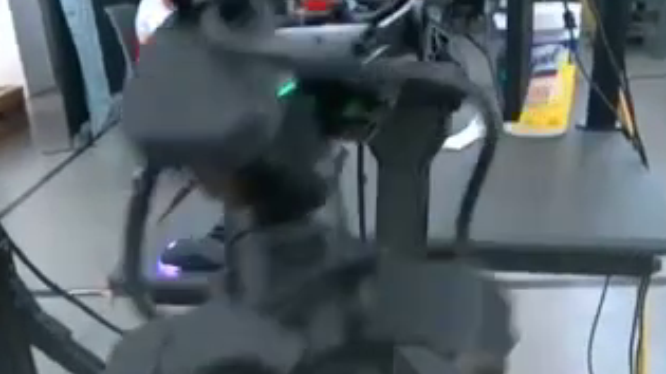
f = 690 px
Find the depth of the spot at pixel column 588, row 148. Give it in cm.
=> 121.7 cm
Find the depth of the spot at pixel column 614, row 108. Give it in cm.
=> 131.2 cm
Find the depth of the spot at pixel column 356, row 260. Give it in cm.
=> 27.9 cm
